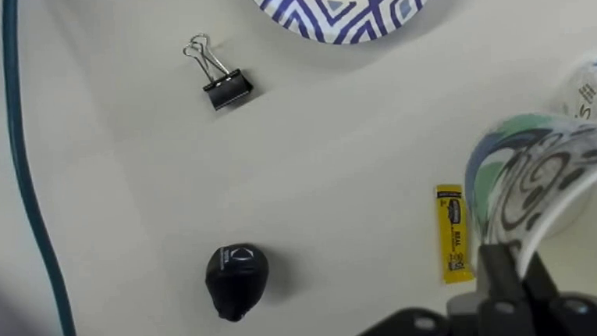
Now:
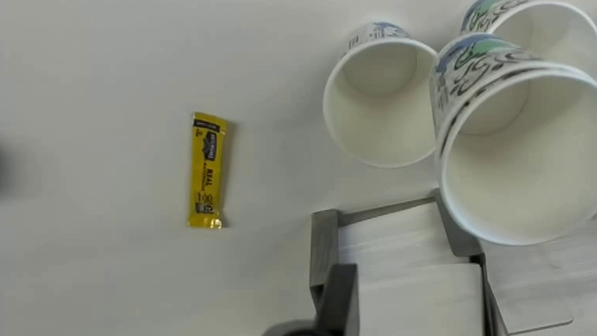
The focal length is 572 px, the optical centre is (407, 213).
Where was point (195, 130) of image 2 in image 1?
[439, 201]
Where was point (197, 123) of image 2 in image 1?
[440, 194]
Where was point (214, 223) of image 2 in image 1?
[467, 275]
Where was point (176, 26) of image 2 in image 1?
[411, 118]
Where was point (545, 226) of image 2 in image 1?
out of view
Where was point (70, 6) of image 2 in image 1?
[325, 129]
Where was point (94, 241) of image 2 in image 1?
[368, 312]
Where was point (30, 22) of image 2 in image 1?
[297, 150]
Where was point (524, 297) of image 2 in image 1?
out of view
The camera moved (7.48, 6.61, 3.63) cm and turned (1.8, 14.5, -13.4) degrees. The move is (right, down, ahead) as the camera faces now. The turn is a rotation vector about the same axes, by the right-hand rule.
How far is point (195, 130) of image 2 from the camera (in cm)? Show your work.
In image 1: (439, 201)
Lens distortion: small
Without the rotation = (439, 201) rotated by (-1.8, -14.5, 13.4) degrees = (294, 210)
Parallax in x = 294 - 195 = 99 px
Pixels from centre = 294 - 407 = -113 px
Depth = (focal length * move right - pixels from centre * move ahead) / parallax = (572 * 7.48 - (-113) * 3.63) / 99 = (4278.56 - (-410.19)) / 99 = 4688.75 / 99 = 47.4 cm
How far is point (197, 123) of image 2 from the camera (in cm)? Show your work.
In image 1: (440, 194)
Lens distortion: small
Without the rotation = (440, 194) rotated by (-1.8, -14.5, 13.4) degrees = (297, 203)
Parallax in x = 297 - 197 = 100 px
Pixels from centre = 297 - 407 = -110 px
Depth = (focal length * move right - pixels from centre * move ahead) / parallax = (572 * 7.48 - (-110) * 3.63) / 100 = (4278.56 - (-399.3)) / 100 = 4677.86 / 100 = 46.8 cm
